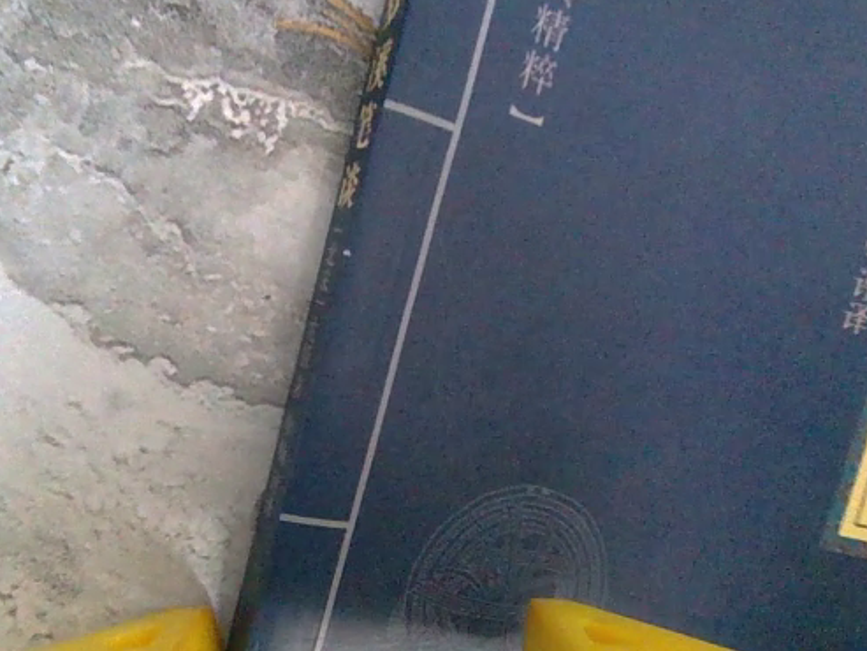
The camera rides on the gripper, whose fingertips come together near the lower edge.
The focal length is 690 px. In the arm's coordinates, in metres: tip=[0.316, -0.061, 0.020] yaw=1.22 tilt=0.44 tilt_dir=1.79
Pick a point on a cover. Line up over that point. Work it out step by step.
Cover: at (632, 308)
Going straight down, the gripper lands at: (366, 640)
Gap right in the picture ≈ 0.036 m
Gap up in the picture ≈ 0.043 m
Picture right, in the arm's axes = (cos(yaw), sin(yaw)) = (cos(1.22), sin(1.22)) = (0.344, 0.939)
Picture up, in the arm's axes = (-sin(yaw), cos(yaw)) = (-0.939, 0.344)
Move = gap right * picture right + gap up * picture up = 0.036 * (0.344, 0.939) + 0.043 * (-0.939, 0.344) = (-0.028, 0.049) m
Goal = tip + move = (0.316, -0.061) + (-0.028, 0.049) = (0.288, -0.012) m
Distance to move = sqrt((-0.028)^2 + 0.049^2) = 0.056 m
Already lined up (within 0.02 m)? 0.056 >= 0.02, so no
